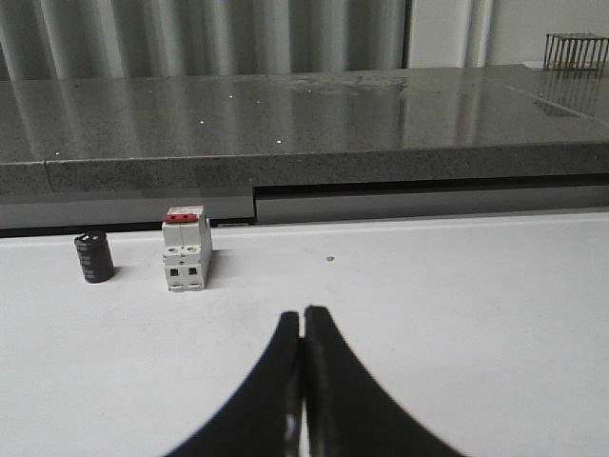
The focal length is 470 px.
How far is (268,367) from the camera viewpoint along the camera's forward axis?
0.085 metres

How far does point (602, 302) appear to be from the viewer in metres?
0.429

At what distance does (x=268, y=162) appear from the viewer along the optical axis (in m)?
0.543

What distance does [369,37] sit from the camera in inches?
43.26

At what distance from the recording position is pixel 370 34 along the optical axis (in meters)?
1.096

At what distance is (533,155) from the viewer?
0.559m

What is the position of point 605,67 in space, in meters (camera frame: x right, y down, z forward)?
(0.709, -0.350, 1.100)

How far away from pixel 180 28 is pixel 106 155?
605 millimetres

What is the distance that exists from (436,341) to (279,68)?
0.845m

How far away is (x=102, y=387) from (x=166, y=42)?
0.879m

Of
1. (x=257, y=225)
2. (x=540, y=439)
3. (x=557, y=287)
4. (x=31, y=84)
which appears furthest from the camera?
(x=31, y=84)

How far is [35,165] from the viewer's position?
1.741 feet

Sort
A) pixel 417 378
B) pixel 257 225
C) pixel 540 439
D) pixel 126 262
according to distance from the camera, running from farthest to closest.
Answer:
1. pixel 257 225
2. pixel 126 262
3. pixel 417 378
4. pixel 540 439

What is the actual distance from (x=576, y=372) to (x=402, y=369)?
12.8 centimetres

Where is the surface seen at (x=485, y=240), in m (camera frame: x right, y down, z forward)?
(0.209, 0.026, 0.534)

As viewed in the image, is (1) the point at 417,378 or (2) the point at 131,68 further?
(2) the point at 131,68

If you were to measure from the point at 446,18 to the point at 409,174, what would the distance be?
0.691 meters

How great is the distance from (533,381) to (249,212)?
35.8cm

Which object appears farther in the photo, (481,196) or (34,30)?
(34,30)

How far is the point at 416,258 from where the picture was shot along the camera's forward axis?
0.503 m

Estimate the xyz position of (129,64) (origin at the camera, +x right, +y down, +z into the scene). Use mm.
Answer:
(-387, -345, 1066)

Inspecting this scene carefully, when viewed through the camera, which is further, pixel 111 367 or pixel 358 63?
pixel 358 63

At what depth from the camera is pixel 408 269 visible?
1.582ft
